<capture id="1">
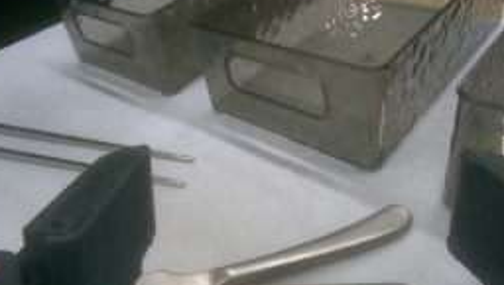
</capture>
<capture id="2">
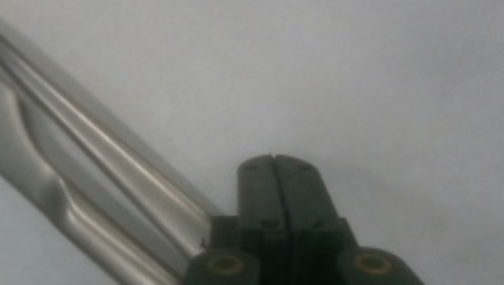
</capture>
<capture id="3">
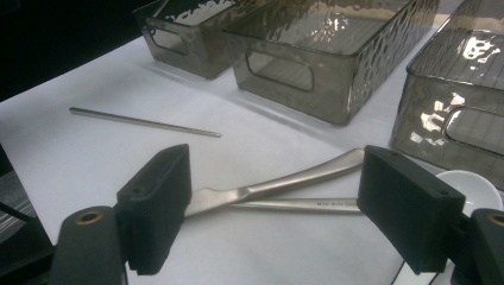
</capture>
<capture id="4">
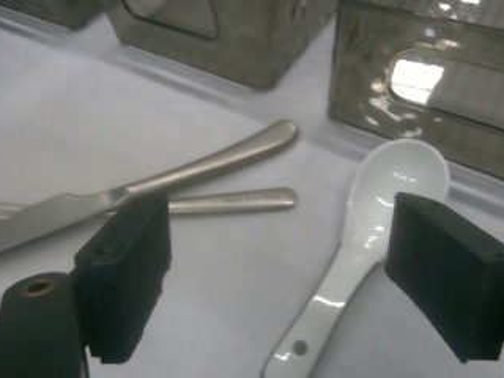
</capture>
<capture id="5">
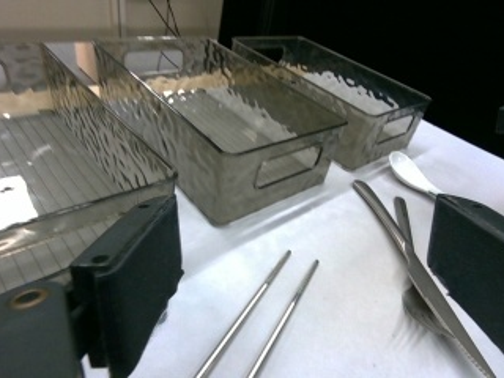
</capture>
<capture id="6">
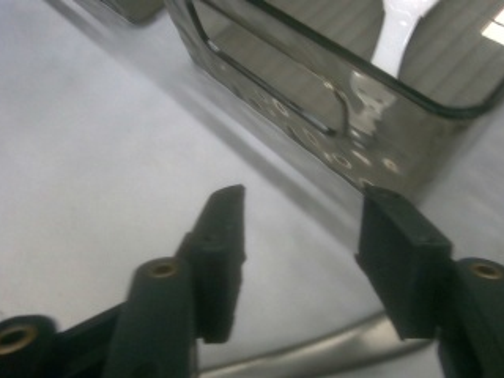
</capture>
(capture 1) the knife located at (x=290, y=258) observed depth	9 inches
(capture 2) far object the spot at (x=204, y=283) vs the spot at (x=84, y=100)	The spot at (x=84, y=100)
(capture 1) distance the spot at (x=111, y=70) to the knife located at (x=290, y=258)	11 inches
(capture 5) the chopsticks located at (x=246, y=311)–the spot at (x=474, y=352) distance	6 inches
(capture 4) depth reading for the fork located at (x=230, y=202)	7 inches
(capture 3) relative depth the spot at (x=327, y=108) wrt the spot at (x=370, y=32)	-5 inches
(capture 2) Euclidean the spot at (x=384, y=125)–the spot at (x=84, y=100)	3 inches
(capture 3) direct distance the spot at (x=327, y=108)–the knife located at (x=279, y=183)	4 inches
